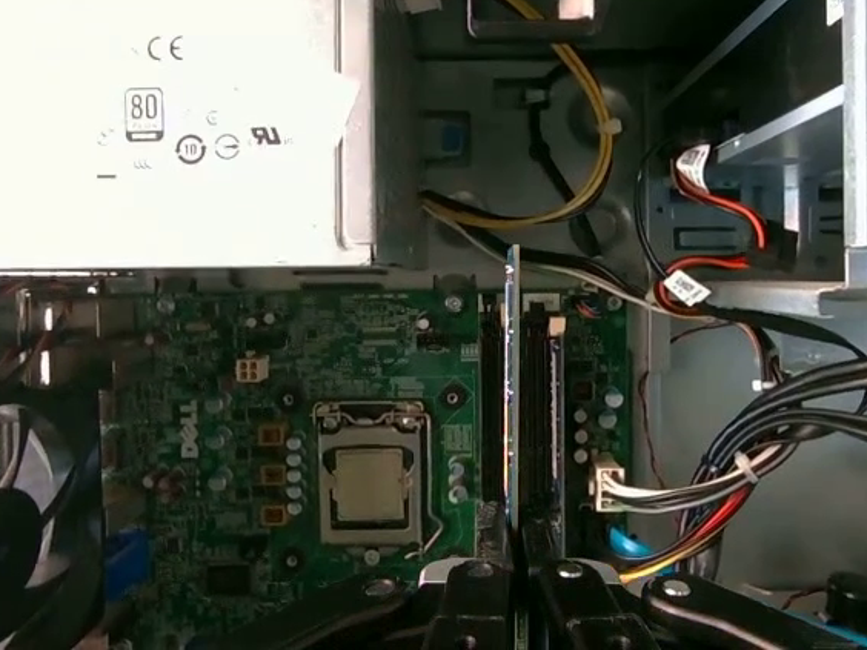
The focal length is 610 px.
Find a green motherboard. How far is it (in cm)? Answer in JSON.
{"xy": [298, 426], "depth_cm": 28.0}
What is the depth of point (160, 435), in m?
0.28
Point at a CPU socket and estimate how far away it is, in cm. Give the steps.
Pixel: (374, 454)
Endpoints: (369, 401), (376, 547)
Apparent span = √((376 - 369)² + (547 - 401)²) = 146 px
Actual span ≈ 6.6 cm
Distance = focal length × actual span / apparent span = 610 × 6.6 / 146 = 27.6 cm
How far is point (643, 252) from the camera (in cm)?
29.0
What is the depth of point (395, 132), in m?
0.18
